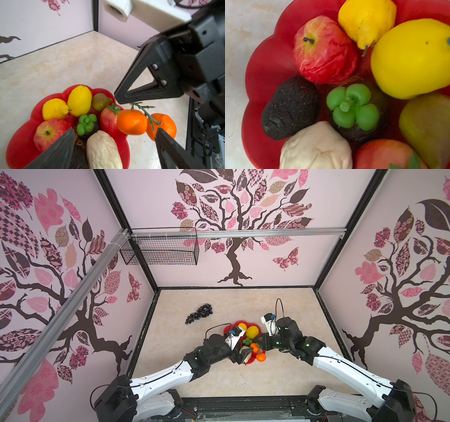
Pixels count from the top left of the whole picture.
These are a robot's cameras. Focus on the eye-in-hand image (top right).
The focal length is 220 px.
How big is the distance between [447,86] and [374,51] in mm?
66

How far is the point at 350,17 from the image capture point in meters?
0.237

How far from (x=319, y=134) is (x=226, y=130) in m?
0.196

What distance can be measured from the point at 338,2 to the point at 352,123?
5.40 inches

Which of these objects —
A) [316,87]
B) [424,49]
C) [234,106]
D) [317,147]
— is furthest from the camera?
[234,106]

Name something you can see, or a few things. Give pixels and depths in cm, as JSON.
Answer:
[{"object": "red flower-shaped fruit bowl", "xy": [271, 56], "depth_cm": 28.2}, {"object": "brown fig", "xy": [438, 131], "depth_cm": 18.7}, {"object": "apple", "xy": [324, 49], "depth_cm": 22.8}, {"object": "avocado", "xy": [290, 108], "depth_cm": 22.8}, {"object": "green cap", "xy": [352, 106], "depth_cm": 21.6}]

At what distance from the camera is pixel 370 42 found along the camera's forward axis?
22.7cm

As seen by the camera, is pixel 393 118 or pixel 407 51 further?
pixel 393 118

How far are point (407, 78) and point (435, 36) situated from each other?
0.036m

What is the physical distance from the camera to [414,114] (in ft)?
0.662

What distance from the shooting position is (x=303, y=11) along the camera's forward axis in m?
0.278

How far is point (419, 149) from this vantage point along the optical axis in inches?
7.60

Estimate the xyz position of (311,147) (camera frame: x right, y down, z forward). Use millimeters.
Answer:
(-26, 55, 208)

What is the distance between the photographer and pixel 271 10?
0.349m

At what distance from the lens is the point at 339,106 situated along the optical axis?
0.718 feet

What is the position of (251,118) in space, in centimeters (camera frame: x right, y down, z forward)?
(-10.9, 4.0, 26.0)

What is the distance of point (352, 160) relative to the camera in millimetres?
235

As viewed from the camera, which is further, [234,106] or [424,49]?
[234,106]
